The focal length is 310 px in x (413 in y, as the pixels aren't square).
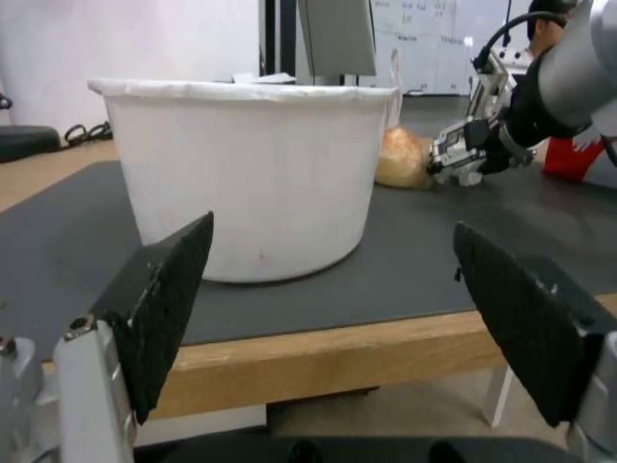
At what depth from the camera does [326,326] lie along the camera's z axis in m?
0.200

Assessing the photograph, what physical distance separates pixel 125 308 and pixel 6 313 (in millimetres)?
175

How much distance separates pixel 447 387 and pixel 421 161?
1.096 meters

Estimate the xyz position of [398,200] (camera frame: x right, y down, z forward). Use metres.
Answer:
(0.114, -0.031, 0.394)

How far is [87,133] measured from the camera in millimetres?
626

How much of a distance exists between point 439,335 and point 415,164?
0.785ft

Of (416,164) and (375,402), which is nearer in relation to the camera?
(416,164)

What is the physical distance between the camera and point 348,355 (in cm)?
19.8

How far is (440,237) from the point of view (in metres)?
0.308

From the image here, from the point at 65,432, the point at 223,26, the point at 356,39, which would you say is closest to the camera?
the point at 65,432

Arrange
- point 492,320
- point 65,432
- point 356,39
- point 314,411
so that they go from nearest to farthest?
1. point 65,432
2. point 492,320
3. point 314,411
4. point 356,39

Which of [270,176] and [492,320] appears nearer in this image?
[492,320]

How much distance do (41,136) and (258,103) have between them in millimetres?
575

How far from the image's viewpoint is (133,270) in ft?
0.298

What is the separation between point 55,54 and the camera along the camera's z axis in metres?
0.667

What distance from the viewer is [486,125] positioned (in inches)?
14.66

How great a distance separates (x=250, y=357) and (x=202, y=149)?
0.096 m

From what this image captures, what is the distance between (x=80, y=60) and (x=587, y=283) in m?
0.902

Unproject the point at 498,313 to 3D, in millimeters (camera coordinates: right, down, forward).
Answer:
(63, 20, 103)

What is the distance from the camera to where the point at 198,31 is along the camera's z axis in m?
0.713

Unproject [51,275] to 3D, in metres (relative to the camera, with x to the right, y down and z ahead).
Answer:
(-0.184, 0.023, 0.221)

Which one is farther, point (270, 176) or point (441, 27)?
point (441, 27)

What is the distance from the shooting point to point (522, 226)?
1.124 feet
